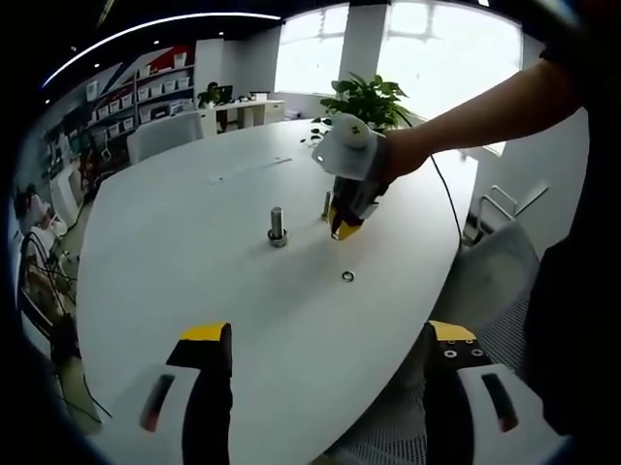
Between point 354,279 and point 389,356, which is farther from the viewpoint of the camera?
point 354,279

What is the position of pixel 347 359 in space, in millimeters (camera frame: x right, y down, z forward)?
(32, 144, 209)

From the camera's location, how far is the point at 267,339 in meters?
0.219

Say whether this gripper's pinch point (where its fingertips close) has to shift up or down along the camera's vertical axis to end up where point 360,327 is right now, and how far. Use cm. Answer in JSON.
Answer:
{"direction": "down", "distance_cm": 5.8}

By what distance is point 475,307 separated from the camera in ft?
0.765

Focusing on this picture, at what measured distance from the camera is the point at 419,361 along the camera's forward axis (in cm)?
20.5

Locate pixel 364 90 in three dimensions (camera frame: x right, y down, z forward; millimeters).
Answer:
(189, -639, 714)

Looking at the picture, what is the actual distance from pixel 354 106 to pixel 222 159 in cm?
57.7

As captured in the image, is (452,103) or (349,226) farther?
(452,103)

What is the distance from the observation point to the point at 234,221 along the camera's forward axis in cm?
38.0

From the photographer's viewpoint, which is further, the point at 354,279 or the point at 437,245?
the point at 437,245

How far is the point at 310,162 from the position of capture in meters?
0.650

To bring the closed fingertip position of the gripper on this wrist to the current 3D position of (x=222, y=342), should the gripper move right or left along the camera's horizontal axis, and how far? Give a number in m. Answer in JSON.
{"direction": "left", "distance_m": 0.053}

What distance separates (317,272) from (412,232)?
0.776ft

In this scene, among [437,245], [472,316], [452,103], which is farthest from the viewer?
[452,103]

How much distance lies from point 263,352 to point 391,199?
46.1 cm

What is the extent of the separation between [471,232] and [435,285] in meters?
1.542

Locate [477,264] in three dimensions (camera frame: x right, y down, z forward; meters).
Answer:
(0.288, 0.051, 0.295)

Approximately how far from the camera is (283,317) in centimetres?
24.6

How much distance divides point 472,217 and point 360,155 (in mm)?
1669

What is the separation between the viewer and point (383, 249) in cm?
36.0

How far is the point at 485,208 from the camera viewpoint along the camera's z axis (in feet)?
3.760

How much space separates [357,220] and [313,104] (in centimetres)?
318.3

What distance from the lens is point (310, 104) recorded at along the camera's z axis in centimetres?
275.3

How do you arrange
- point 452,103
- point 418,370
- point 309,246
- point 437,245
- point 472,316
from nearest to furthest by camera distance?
1. point 418,370
2. point 472,316
3. point 309,246
4. point 437,245
5. point 452,103

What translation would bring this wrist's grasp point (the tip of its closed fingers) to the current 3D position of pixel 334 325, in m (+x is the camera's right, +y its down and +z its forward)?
(0.013, 0.053, 0.129)

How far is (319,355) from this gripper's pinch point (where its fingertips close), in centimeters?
12.5
